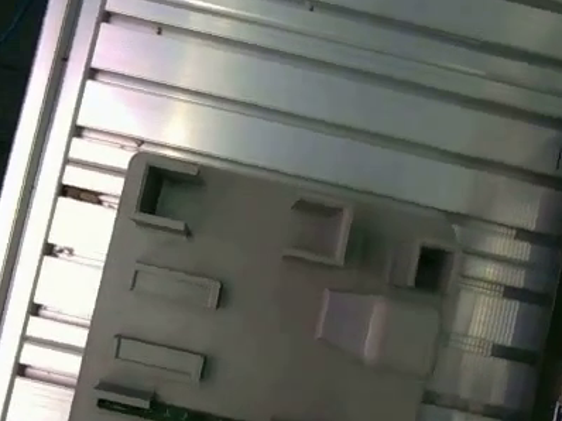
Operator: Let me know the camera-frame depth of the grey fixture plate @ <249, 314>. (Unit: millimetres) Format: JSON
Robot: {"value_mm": 351}
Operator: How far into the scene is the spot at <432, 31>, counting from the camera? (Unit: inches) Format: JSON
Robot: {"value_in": 15.6}
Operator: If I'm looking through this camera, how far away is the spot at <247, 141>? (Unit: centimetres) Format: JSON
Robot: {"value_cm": 37.1}
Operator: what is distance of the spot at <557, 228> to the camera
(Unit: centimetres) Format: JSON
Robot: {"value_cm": 38.8}
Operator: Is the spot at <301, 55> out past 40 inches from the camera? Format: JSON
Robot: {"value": false}
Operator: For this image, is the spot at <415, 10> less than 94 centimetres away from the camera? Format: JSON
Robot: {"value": true}
